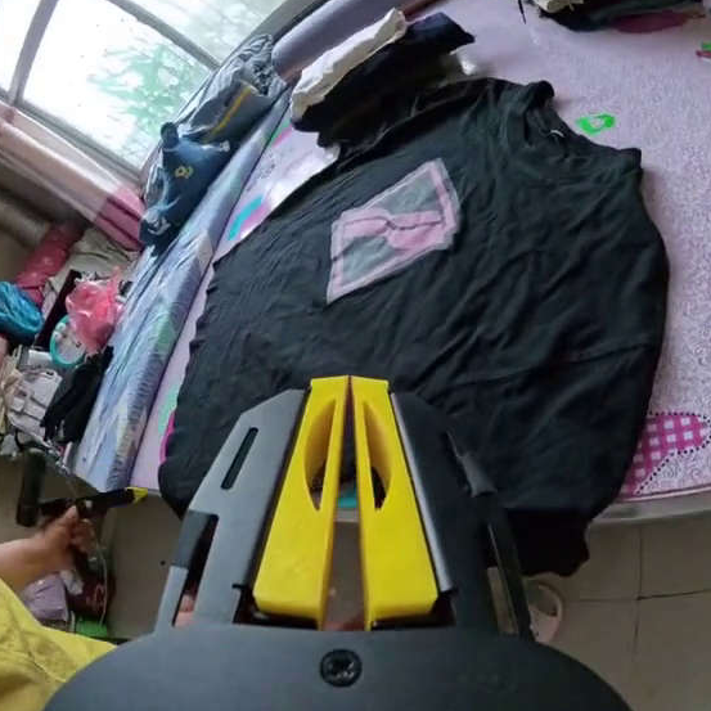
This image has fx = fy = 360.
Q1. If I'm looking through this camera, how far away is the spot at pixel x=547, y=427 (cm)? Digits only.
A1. 23

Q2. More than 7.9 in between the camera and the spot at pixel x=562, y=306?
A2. yes

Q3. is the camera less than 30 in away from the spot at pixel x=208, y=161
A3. no

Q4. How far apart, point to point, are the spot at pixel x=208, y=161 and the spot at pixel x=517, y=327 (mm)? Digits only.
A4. 1417

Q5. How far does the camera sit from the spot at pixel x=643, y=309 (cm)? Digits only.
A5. 22

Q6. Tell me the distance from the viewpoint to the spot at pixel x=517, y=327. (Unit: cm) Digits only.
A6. 29

